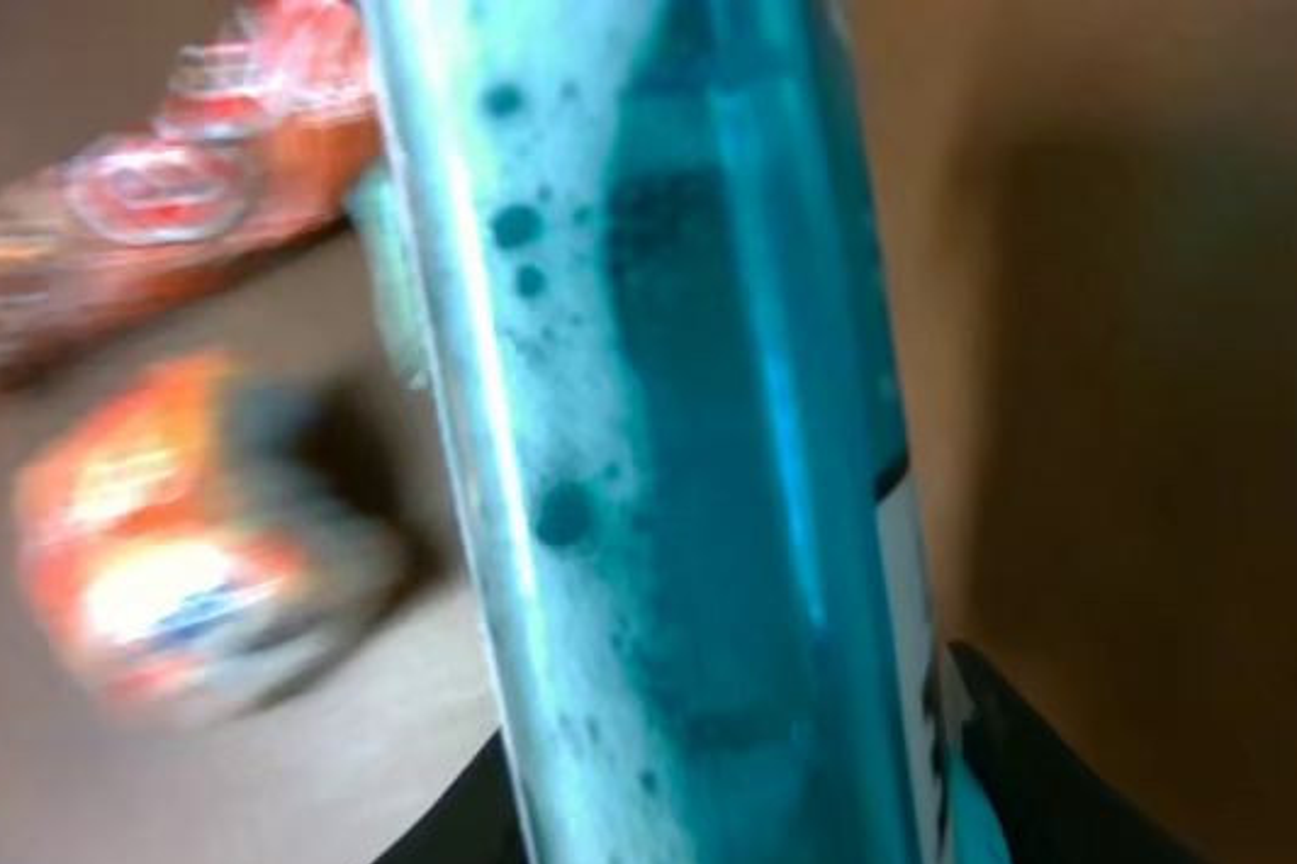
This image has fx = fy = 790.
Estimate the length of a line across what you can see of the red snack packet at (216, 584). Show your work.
Actual size: about 6.9 cm
Edges: (103, 409), (283, 686)
Size in pixels = sqrt((283 - 103)^2 + (686 - 409)^2) = 330 px
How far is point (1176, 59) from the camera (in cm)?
16.7
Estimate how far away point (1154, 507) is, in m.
0.15
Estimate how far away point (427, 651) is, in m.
0.18
